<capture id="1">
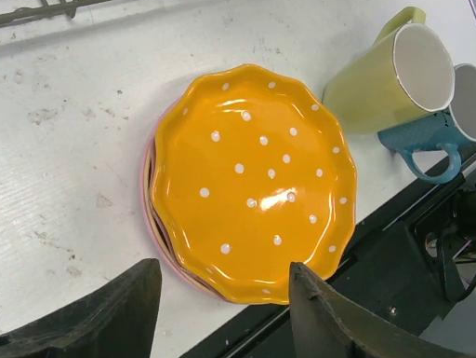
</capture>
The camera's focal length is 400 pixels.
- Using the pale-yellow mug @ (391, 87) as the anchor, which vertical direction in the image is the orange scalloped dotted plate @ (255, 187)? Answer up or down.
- Down
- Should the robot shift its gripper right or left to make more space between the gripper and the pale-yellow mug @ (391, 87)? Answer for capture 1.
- Left
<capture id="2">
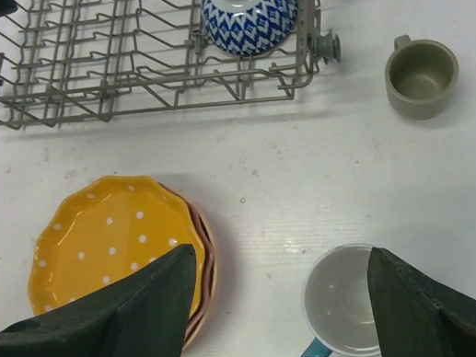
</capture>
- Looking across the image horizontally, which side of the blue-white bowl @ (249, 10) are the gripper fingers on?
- Right
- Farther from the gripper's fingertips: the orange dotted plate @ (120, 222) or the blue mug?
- The orange dotted plate
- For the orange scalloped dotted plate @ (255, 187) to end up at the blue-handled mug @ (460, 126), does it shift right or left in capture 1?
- Right
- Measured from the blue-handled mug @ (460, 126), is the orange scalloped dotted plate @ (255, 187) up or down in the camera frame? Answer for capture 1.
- Down
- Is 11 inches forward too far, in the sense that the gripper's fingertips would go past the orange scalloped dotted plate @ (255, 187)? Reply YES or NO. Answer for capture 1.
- YES
